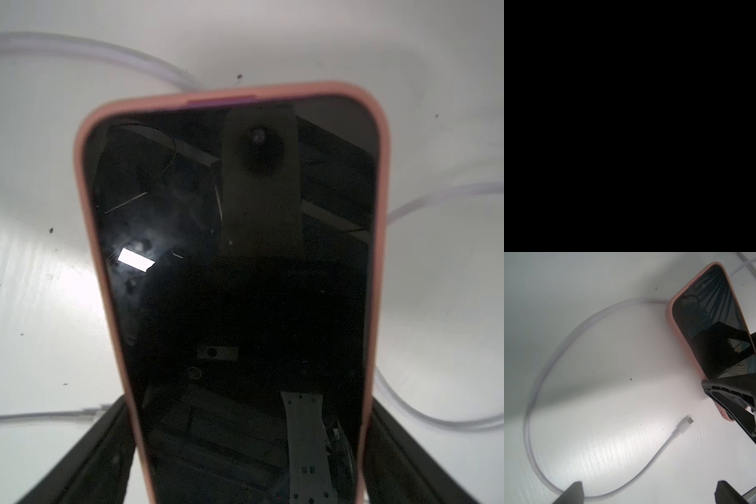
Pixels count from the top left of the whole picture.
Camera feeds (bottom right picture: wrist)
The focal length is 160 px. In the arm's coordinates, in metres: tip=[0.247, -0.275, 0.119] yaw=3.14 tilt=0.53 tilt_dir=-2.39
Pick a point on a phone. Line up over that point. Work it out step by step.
Phone: at (711, 322)
Going straight down, the gripper lands at: (614, 431)
Gap right in the image: about 0.097 m
Gap up in the image: about 0.114 m
Image right, in the arm's axes = (cos(yaw), sin(yaw)) = (cos(3.14), sin(3.14)) = (-1.000, 0.002)
Image up, in the arm's axes = (-sin(yaw), cos(yaw)) = (-0.002, -1.000)
Move = gap right * image right + gap up * image up = 0.097 * (-1.000, 0.002) + 0.114 * (-0.002, -1.000) = (-0.097, -0.114) m
New position = tip + move = (0.247, -0.275) + (-0.097, -0.114) = (0.150, -0.389) m
Length of the move = sqrt((-0.097)^2 + (-0.114)^2) = 0.150 m
Lined up before the move (within 0.02 m)? 0.150 >= 0.02, so no
